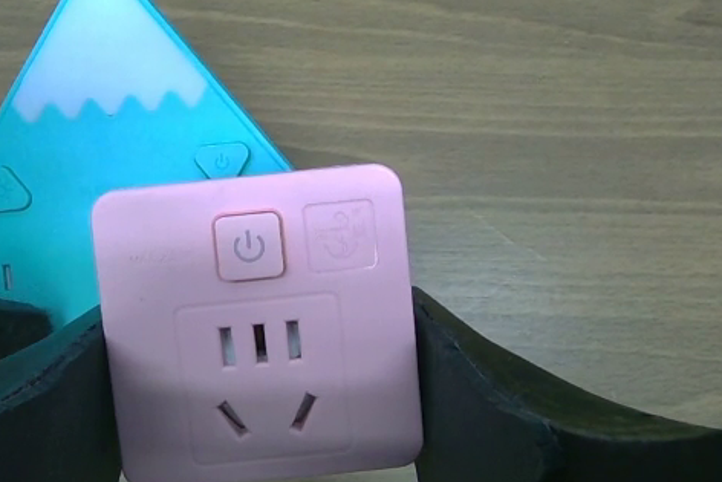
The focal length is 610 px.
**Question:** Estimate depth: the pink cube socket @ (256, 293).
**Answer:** ~4.4in

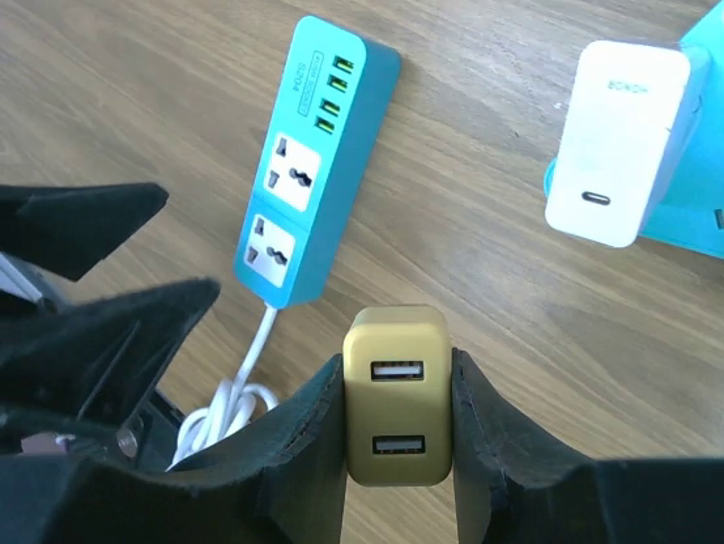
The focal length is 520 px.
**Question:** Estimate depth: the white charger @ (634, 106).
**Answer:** ~5.4in

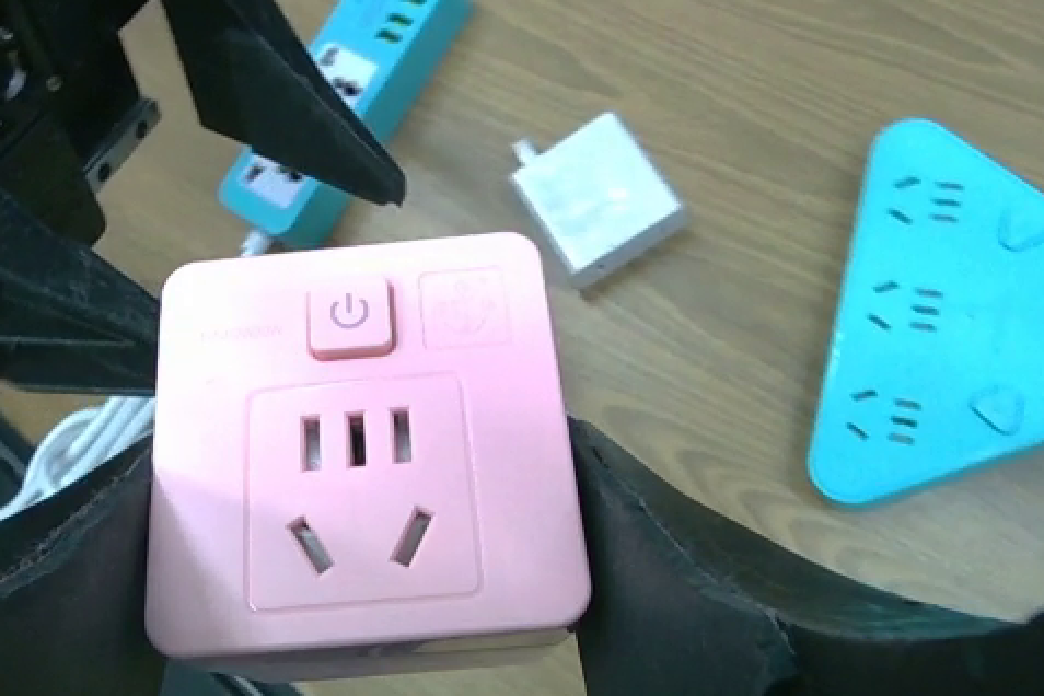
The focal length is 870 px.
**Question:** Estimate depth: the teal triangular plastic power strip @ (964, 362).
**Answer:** ~11.9in

